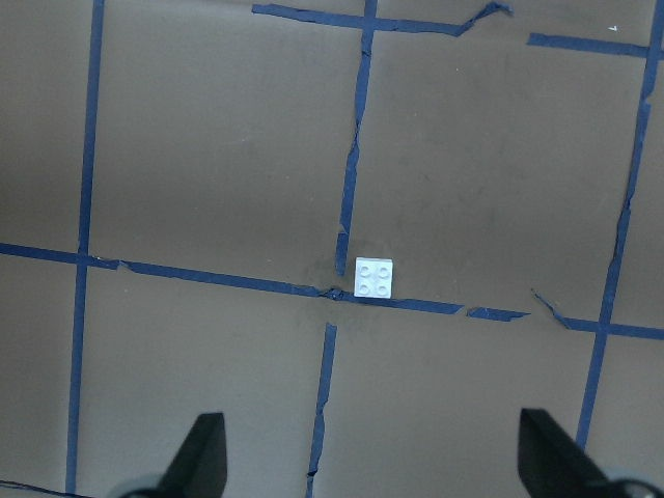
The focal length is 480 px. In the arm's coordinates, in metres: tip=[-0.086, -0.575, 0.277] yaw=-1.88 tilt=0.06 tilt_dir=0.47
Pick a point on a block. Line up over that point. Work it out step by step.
Block: pixel (371, 272)
Going straight down, the gripper lands at: (362, 296)
Offset right in the picture ≈ 0.008 m
Offset up in the picture ≈ 0.020 m
Picture right, in the arm's axes = (cos(yaw), sin(yaw)) = (cos(-1.88), sin(-1.88)) = (-0.304, -0.953)
Picture up, in the arm's axes = (-sin(yaw), cos(yaw)) = (0.953, -0.304)
Move = offset right * picture right + offset up * picture up = 0.008 * (-0.304, -0.953) + 0.020 * (0.953, -0.304) = (0.017, -0.014) m
New position = tip + move = (-0.086, -0.575) + (0.017, -0.014) = (-0.069, -0.589) m
Distance to move = sqrt(0.017^2 + (-0.014)^2) = 0.022 m
Lined up before the move (within 0.02 m)? 0.022 >= 0.02, so no
